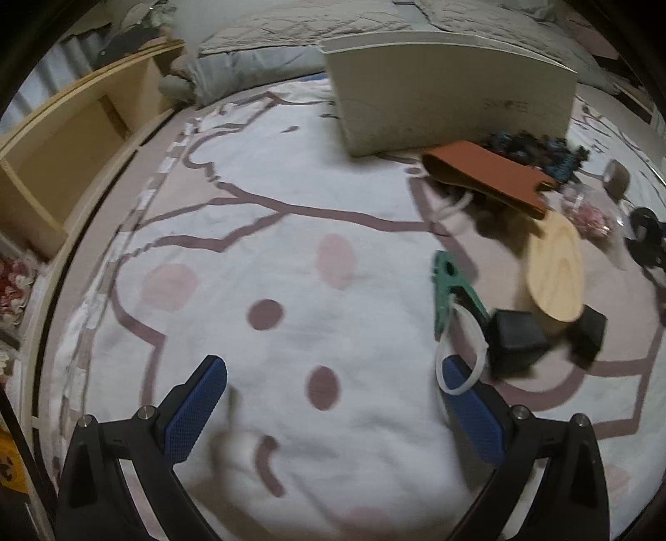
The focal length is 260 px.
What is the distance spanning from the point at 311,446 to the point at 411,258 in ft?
0.396

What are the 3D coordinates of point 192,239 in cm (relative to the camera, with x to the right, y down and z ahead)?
(-12.0, -3.9, 19.8)

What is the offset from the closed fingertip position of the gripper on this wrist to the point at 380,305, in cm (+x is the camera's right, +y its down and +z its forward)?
(2.8, -2.3, 0.8)

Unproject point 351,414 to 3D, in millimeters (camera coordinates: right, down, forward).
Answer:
(10, 60, 107)

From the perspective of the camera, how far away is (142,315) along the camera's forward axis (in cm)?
15.8

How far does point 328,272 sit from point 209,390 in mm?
98

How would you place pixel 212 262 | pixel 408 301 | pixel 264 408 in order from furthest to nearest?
pixel 212 262, pixel 408 301, pixel 264 408

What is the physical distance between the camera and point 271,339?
13.7 centimetres

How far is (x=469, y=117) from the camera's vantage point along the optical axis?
0.191 metres

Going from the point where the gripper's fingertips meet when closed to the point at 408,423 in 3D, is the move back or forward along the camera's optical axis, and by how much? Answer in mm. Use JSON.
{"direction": "back", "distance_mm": 31}

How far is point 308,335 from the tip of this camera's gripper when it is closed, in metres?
0.015

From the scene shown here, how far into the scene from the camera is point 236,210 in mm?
212

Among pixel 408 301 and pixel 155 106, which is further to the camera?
pixel 155 106

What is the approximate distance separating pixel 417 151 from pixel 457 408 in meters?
0.231

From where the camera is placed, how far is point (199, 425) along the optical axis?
7.8cm

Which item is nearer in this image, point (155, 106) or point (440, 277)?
point (440, 277)

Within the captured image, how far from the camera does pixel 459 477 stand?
77mm

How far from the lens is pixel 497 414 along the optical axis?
6.1cm

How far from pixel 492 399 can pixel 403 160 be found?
8.49 inches

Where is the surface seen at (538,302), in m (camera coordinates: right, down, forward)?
(0.108, 0.009, 0.100)

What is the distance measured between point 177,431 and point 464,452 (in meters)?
0.116

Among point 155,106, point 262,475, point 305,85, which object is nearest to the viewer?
point 262,475

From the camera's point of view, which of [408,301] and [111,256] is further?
[111,256]

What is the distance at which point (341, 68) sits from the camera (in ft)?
0.519

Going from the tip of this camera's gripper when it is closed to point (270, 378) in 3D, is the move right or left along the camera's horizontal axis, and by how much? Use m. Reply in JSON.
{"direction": "left", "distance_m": 0.031}

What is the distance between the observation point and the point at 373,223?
17.7cm
